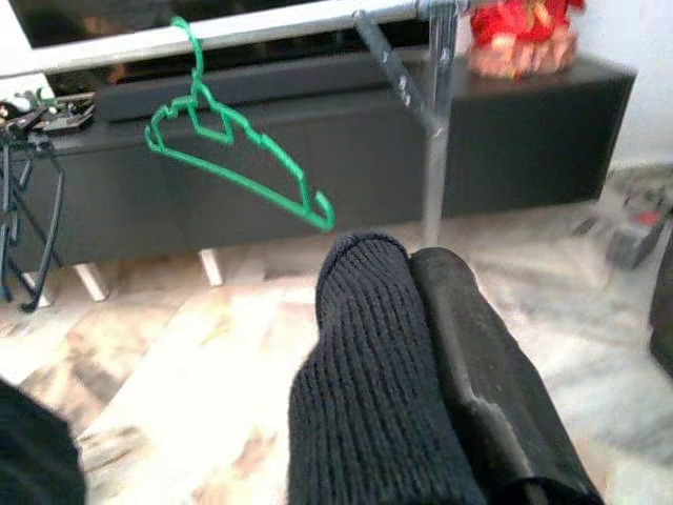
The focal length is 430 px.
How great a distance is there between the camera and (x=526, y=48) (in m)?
1.03

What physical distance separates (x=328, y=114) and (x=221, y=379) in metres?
0.71

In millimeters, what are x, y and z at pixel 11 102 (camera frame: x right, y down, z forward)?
(-885, -398, 1141)

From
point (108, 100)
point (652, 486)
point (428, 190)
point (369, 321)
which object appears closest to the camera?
point (369, 321)

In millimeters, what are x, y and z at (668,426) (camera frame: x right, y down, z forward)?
(690, 369, 875)

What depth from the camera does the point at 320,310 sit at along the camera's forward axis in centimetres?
8.0

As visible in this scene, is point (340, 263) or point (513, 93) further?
point (513, 93)

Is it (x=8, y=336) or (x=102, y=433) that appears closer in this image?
(x=102, y=433)

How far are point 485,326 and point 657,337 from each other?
3.713 feet

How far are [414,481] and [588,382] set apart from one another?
110.3cm

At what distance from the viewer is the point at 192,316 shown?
127.8 centimetres

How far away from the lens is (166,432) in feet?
3.20

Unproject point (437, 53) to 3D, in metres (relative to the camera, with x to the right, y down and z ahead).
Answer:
(0.102, -0.196, 0.420)

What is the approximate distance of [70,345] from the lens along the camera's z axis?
1.24 meters

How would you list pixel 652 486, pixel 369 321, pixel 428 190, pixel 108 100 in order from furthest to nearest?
pixel 108 100 > pixel 652 486 > pixel 428 190 > pixel 369 321

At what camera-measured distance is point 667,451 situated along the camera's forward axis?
0.84 meters

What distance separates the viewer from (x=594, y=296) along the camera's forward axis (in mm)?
1160

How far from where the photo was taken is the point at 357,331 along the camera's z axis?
0.211ft

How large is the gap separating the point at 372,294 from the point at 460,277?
0.067 feet

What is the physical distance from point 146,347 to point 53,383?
0.810 ft

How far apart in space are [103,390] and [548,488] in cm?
125.6

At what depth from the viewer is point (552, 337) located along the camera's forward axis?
1.07 metres

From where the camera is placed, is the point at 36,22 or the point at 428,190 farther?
the point at 36,22
